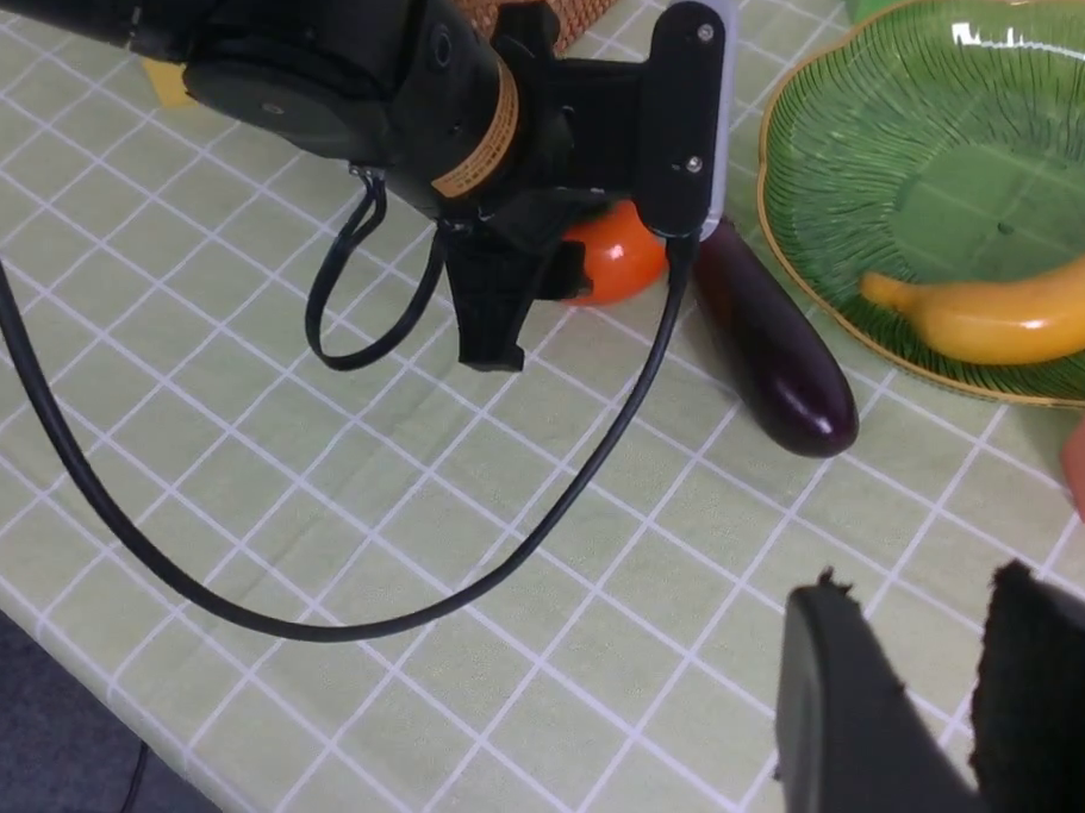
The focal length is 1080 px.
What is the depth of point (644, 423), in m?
0.507
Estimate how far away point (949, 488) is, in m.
0.475
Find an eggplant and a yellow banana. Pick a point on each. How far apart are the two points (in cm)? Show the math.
Eggplant: at (781, 364), depth ≈ 47.3 cm
Yellow banana: at (1029, 320), depth ≈ 47.5 cm
Offset in the image plane ≈ 11.0 cm
Depth offset = 47.5 - 47.3 = 0.2 cm
Total distance = √(offset in the image plane² + depth offset²) = √(11.0² + 0.2²) = 11.0 cm
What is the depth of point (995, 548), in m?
0.459
